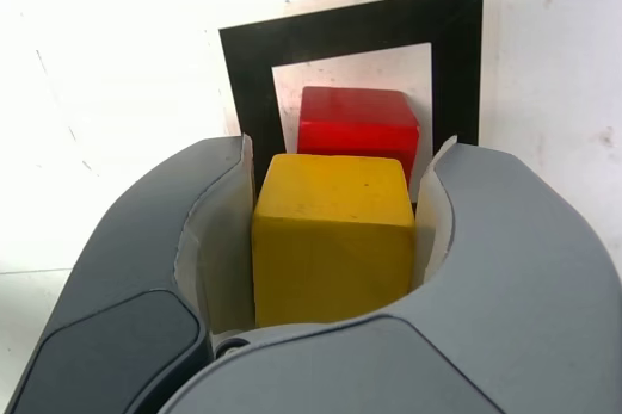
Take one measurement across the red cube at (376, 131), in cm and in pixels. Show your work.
Real size ≈ 4.1 cm
Opposite edges: (298, 116), (420, 140)
Size in pixels = sqrt((420 - 298)^2 + (140 - 116)^2) = 124 px
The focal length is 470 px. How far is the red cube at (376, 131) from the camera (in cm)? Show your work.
Depth = focal length * real size / size in pixels = 470 * 4.1 / 124 = 15.5 cm
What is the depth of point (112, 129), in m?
0.21
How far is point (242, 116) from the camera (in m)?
0.20
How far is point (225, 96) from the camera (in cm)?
19.5
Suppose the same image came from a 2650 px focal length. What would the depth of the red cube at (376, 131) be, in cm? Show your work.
Depth = focal length * real size / size in pixels = 2650 * 4.1 / 124 = 87.6 cm
